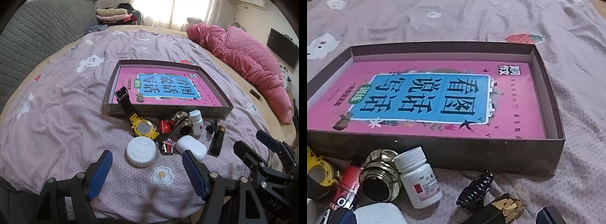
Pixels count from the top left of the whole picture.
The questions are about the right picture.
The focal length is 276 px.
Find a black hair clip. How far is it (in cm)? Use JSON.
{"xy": [475, 188], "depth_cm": 21.4}
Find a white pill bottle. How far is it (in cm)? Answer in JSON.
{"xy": [419, 181], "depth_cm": 21.3}
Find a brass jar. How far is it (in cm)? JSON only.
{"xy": [379, 174], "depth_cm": 21.6}
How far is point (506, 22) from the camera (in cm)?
54.9
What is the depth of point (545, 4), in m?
0.64
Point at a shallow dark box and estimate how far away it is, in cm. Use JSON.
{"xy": [453, 151], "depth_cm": 23.3}
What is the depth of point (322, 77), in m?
0.36
